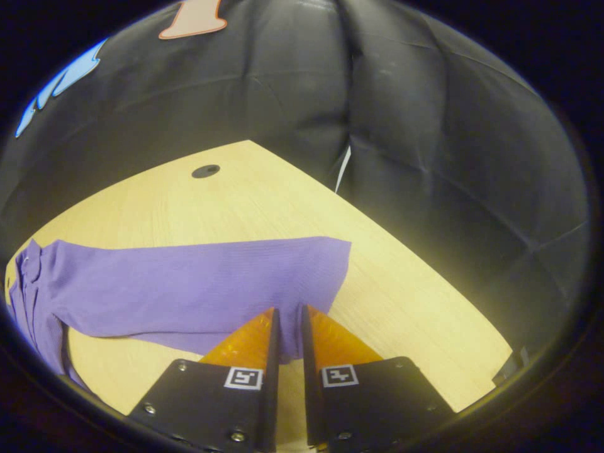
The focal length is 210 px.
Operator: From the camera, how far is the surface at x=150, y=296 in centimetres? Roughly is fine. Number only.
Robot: 15
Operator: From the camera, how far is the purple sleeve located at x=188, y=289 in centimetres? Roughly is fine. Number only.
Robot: 16
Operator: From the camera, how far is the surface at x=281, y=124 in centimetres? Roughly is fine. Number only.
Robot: 50
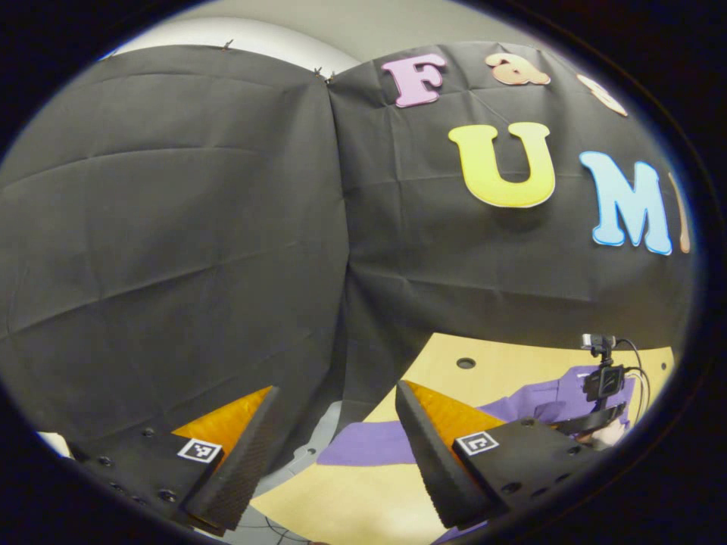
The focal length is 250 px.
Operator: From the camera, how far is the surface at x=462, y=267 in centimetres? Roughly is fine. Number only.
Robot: 79
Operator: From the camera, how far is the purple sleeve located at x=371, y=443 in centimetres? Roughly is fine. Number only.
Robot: 36
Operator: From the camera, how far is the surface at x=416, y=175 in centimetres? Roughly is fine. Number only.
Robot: 84
